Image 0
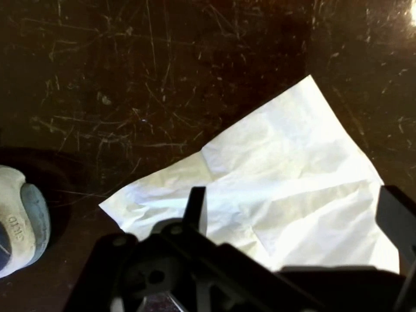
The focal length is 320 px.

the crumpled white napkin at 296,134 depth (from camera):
227 mm
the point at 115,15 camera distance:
225 mm
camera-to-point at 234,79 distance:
228 mm
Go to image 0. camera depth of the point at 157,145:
248 mm
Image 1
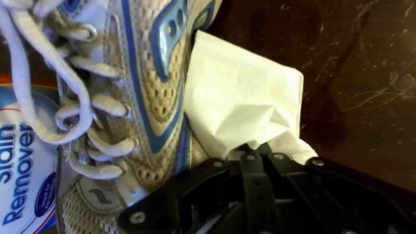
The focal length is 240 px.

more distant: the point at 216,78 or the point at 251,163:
The point at 216,78
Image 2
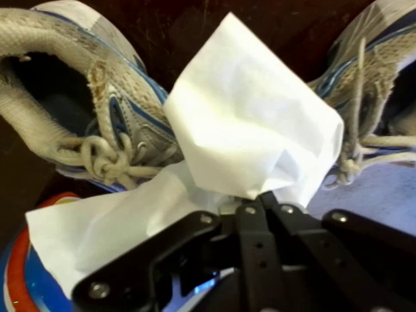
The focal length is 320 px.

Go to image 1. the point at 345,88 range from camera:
180 mm
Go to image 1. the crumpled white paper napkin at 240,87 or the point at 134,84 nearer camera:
The point at 134,84
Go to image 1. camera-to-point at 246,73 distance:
145 mm
